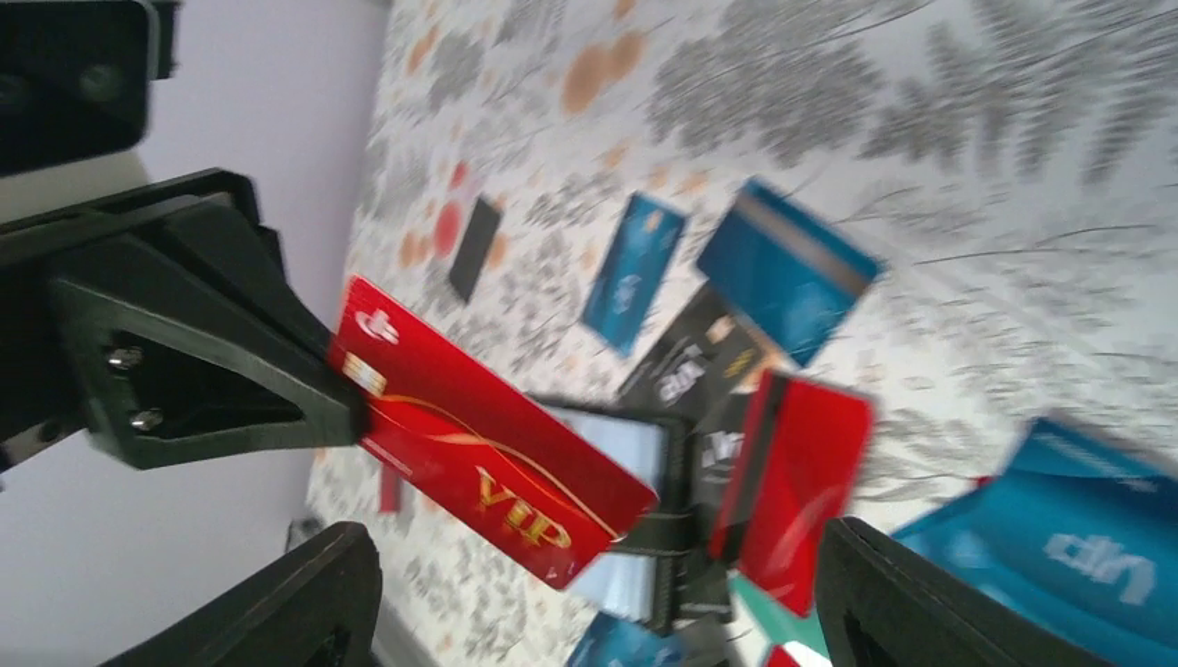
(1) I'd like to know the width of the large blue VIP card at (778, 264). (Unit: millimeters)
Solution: I'd put it at 50 mm.
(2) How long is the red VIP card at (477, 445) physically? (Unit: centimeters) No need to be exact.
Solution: My estimate is 8 cm.
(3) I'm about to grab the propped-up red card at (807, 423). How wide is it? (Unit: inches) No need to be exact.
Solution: 2 in, roughly.
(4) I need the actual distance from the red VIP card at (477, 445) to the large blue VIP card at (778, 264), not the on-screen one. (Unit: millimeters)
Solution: Straight line: 177 mm.
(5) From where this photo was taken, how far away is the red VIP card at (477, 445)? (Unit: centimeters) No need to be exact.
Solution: Estimated at 14 cm.
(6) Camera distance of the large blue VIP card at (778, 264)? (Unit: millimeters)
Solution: 267 mm or so.
